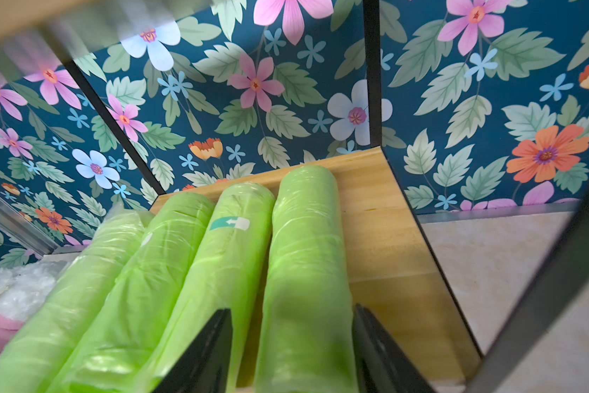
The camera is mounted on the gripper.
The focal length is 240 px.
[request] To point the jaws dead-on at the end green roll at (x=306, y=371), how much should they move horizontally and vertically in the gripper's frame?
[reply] Shift 7 millimeters to the right and 7 millimeters down.
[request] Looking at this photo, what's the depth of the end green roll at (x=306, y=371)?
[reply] I'd estimate 86 millimeters.
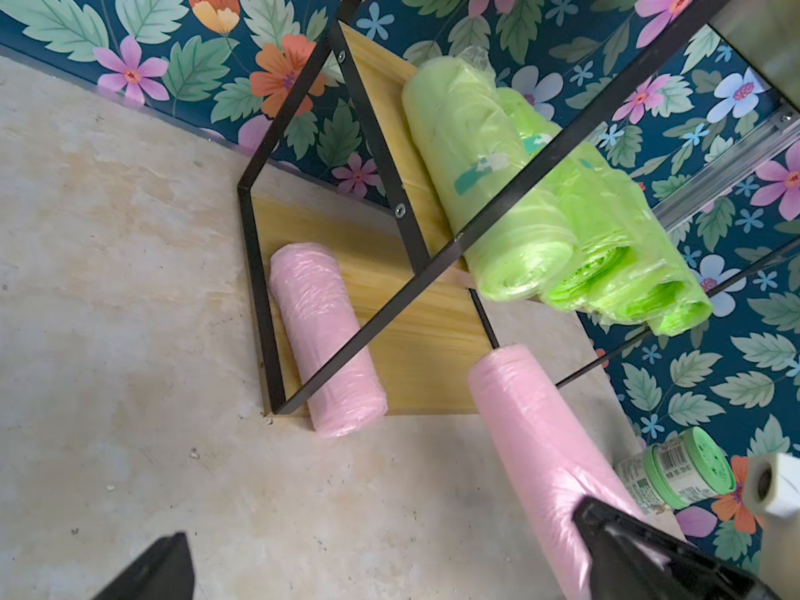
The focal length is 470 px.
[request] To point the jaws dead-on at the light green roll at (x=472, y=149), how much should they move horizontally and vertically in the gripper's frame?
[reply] Shift 37 millimeters to the right and 41 millimeters up.
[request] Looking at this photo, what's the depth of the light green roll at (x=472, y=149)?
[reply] I'd estimate 242 millimeters.
